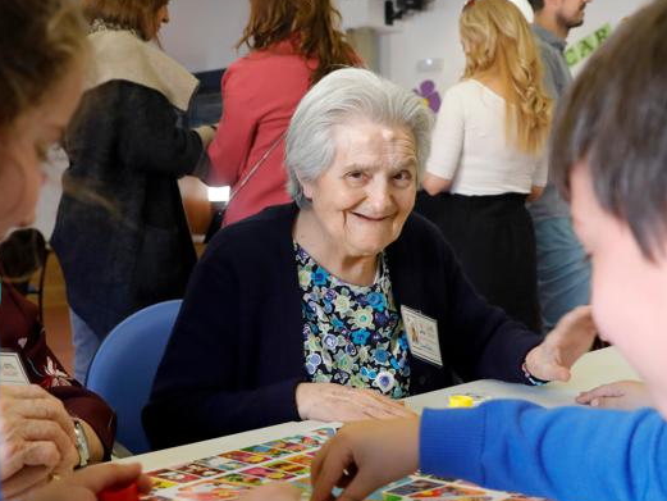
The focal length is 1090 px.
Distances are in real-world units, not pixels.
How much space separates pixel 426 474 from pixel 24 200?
2.10 ft

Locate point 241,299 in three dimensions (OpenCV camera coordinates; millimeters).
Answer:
(-168, 91, 2033)

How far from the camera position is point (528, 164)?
3.70 m

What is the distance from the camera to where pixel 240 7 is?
9748 mm

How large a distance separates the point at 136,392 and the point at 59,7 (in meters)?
1.37

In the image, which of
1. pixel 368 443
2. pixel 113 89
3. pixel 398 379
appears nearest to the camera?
pixel 368 443

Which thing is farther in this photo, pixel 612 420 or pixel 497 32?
pixel 497 32

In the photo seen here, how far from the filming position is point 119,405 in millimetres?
2075

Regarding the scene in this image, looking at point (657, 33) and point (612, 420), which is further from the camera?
point (612, 420)

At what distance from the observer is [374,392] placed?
5.80 feet

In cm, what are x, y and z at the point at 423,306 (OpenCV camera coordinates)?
(18, 11, 220)

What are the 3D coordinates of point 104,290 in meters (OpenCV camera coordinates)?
(-0.62, 0.11, 3.03)

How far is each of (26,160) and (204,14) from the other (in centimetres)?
964

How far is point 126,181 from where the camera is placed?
9.98 feet

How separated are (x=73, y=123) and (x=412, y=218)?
55.3 inches

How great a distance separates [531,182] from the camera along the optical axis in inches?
148

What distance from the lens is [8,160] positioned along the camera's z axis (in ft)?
2.67

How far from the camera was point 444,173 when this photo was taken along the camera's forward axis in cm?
369

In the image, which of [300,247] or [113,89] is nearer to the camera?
[300,247]

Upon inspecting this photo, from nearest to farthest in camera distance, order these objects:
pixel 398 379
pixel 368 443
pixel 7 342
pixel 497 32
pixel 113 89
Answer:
1. pixel 368 443
2. pixel 7 342
3. pixel 398 379
4. pixel 113 89
5. pixel 497 32

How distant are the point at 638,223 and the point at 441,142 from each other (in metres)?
3.01

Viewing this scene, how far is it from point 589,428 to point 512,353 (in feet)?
2.93

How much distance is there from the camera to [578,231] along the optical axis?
820mm
